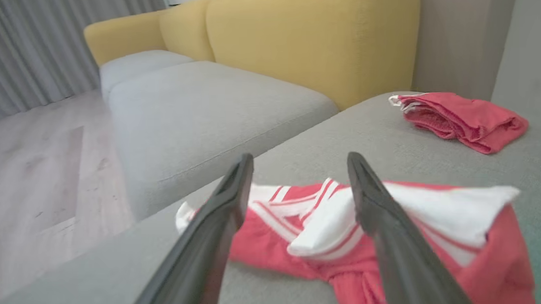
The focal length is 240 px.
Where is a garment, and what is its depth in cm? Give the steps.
Location: (472, 121)
Edge pixels: (399, 95), (515, 138)
Size in the image = sqrt((515 - 399)**2 + (138 - 95)**2) = 124 px
Physical size ~ 17.8 cm
Depth = focal length * physical size / size in the image = 240 * 17.8 / 124 = 34.5 cm
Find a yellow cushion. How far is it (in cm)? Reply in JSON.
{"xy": [315, 27], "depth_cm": 69.9}
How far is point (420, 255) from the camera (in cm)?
6.0
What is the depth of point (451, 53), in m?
0.72
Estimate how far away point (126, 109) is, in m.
0.79
